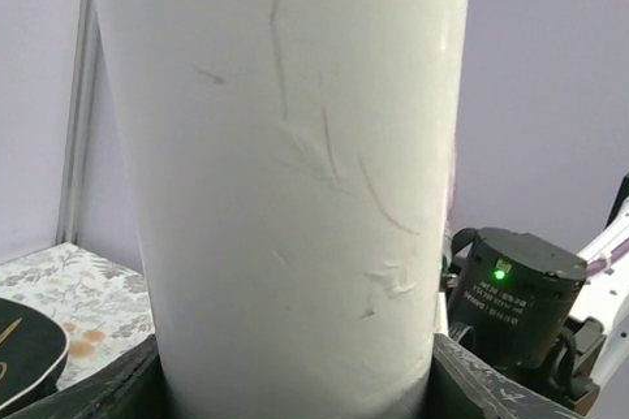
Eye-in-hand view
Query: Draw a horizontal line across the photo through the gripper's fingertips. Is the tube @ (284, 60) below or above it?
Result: Above
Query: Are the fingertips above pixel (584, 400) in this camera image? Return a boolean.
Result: True
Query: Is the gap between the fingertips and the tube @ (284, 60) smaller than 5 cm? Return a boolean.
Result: False
